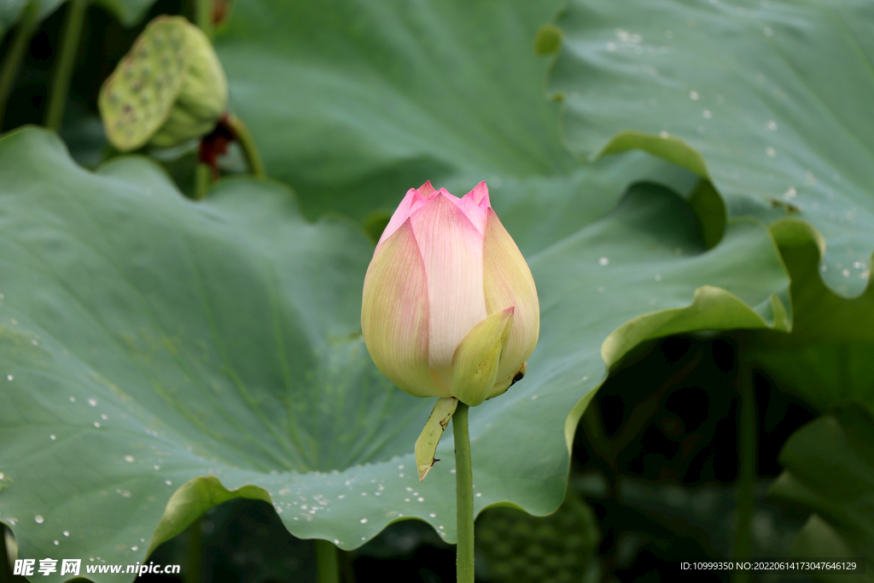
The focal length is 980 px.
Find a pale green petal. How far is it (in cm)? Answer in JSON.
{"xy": [450, 278], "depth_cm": 47.3}
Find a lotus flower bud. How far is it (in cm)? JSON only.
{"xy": [448, 299], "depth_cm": 47.4}
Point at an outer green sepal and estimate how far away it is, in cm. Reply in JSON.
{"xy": [480, 358], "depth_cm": 46.9}
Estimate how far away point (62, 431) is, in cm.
67.6
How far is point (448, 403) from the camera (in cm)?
48.6
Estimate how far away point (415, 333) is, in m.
0.475
